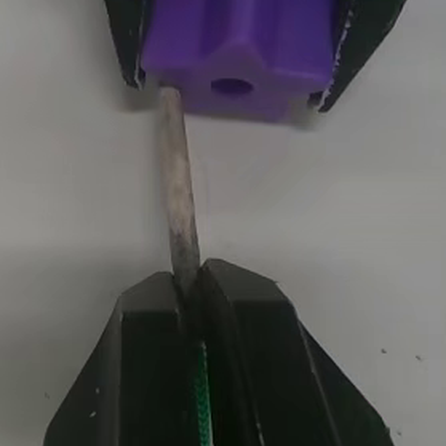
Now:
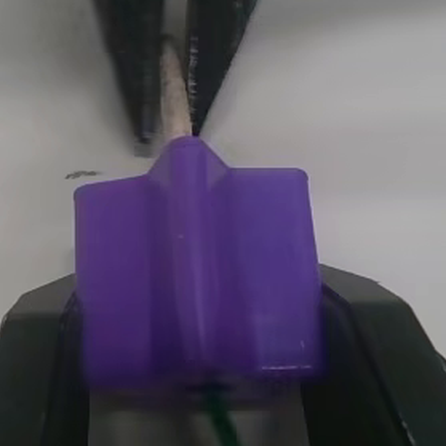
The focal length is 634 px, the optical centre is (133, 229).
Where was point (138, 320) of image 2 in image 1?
[208, 36]
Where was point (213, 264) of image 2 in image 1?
out of view
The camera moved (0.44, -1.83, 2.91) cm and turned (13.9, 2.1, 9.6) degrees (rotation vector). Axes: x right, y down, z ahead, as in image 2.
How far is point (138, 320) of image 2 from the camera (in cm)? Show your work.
Match in image 1: (208, 36)
Lens distortion: small
With the camera's turn undone = (208, 36) rotated by (-13.9, -2.1, -9.6) degrees = (163, 188)
Disparity in y = 188 - 320 = -132 px
Pixels from centre = 188 - 229 = -41 px
Depth = (focal length × move down - pixels from centre × move ahead) / disparity = (634 × (-1.83) - (-41) × 2.91) / (-132) = (-1160.22 - (-119.31)) / (-132) = -1040.91 / (-132) = 7.9 cm
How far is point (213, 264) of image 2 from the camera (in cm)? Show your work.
Match in image 1: out of view, so can't triangulate
Depth by eye ≈ 7.6 cm
